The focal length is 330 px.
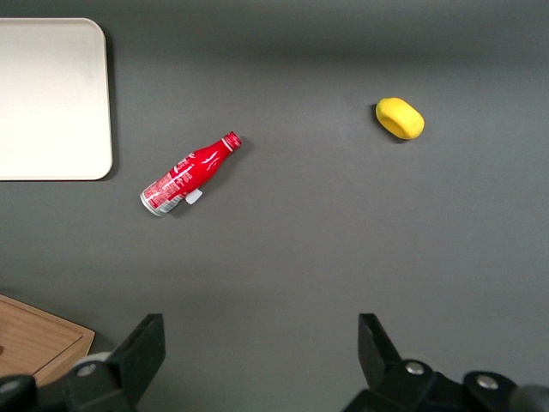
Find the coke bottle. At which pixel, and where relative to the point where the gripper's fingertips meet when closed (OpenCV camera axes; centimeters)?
[188,174], offset (-13.6, -10.4, 37.8)

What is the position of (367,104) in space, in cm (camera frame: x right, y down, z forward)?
(15.6, -17.9, 57.8)

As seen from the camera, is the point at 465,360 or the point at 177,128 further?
the point at 465,360

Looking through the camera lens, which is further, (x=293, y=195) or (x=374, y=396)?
(x=293, y=195)

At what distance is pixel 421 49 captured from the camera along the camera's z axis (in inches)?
22.40

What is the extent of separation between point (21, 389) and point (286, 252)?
519mm

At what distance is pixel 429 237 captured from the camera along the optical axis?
603 millimetres

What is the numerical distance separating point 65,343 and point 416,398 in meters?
0.65

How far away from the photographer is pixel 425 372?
92 millimetres

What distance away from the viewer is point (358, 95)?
22.68 inches

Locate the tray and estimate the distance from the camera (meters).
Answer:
[51, 99], 0.570 meters

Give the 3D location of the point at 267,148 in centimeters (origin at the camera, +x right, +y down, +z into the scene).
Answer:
(-2.0, -10.1, 58.5)

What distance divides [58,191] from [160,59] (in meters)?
0.30

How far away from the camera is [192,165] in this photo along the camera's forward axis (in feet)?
1.75

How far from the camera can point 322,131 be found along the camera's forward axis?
58.2 centimetres

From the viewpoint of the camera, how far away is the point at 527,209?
599 millimetres

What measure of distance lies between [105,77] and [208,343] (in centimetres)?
51.3

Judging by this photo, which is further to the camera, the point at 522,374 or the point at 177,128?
the point at 522,374

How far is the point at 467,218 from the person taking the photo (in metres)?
0.60
